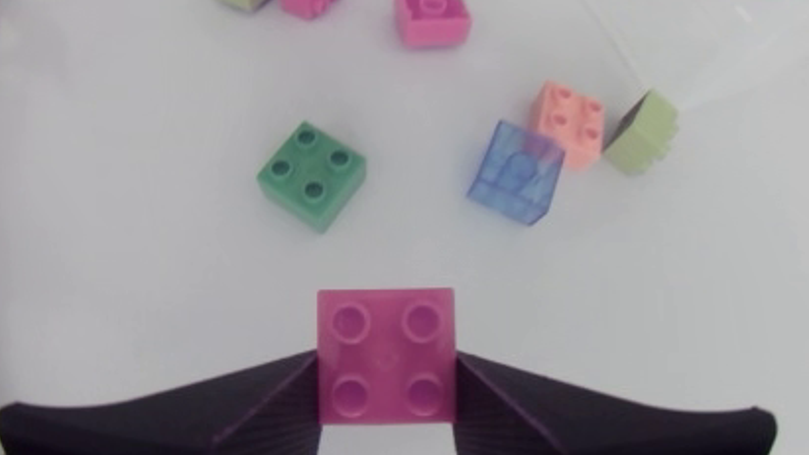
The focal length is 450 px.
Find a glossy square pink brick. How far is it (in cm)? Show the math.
Location: (386, 327)
Edge pixels: (319, 356), (455, 356)
Size in the image = 455 − 319 = 136 px
Actual size ≈ 3.0 cm
Distance = focal length × actual size ÷ size in the image = 450 × 3.0 ÷ 136 = 9.9 cm
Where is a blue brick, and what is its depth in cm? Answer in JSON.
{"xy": [514, 186], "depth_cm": 17.1}
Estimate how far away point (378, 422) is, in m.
0.094
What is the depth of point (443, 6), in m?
0.196
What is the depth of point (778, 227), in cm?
20.7
